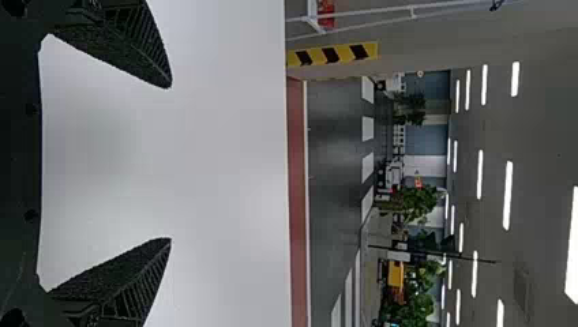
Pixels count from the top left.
Estimate how far from the lens the spot at pixel (502, 75) is. Use m.
Roughly 6.08 m from the viewpoint.
How much is the distance from the spot at pixel (532, 121) to the spot at pixel (312, 21)? Use m.
Best guess: 4.58 m.
I'd like to know the distance between the spot at pixel (502, 75) and the spot at pixel (393, 116). Use m.
The distance is about 6.47 m.
Which is at a greater distance from the camera, the spot at pixel (509, 179) or the spot at pixel (198, 130)?
That would be the spot at pixel (509, 179).
I need to know: is the spot at pixel (393, 116) over 30 m from the camera? Yes or no?
No
What's the distance from my viewpoint to the spot at pixel (532, 121)? Use m.
Looks like 4.50 m.
Quick check: how far is the spot at pixel (509, 179) from the spot at pixel (198, 130)? Use m.
Approximately 6.55 m.
Estimate the camera's range to the spot at pixel (303, 75). Use m.
Roughly 2.54 m from the viewpoint.
